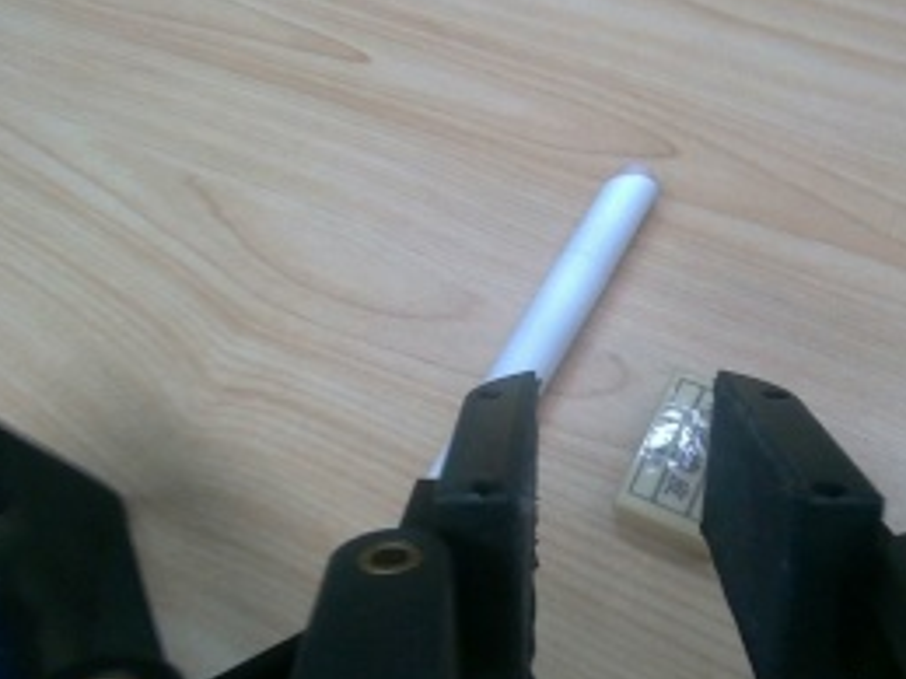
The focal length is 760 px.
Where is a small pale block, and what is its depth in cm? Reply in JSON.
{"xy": [666, 467], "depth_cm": 15.2}
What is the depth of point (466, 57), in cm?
21.9
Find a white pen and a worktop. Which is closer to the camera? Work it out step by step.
White pen: at (568, 302), depth ≈ 17.2 cm
Worktop: at (159, 211), depth ≈ 21.1 cm
Depths: 17.2 < 21.1
Closer to the camera: white pen
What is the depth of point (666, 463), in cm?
15.2
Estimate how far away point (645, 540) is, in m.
0.16
